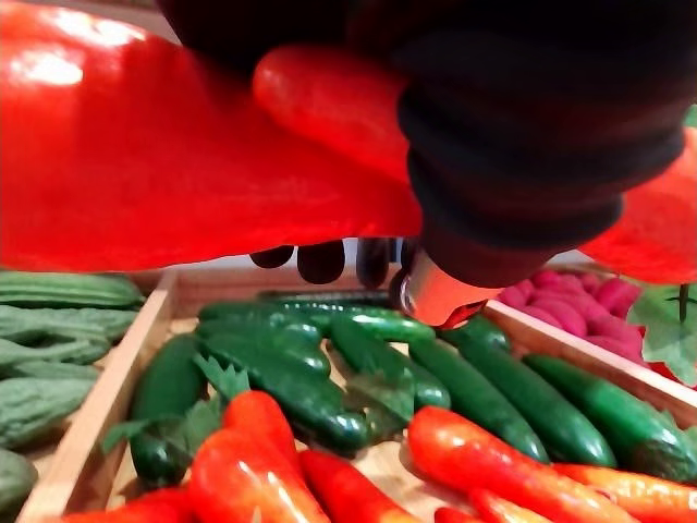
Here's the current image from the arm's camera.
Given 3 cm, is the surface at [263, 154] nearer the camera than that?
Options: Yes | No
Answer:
No
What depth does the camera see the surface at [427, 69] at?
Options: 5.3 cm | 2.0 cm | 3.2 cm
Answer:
5.3 cm
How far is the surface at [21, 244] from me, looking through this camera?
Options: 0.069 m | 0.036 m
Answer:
0.069 m
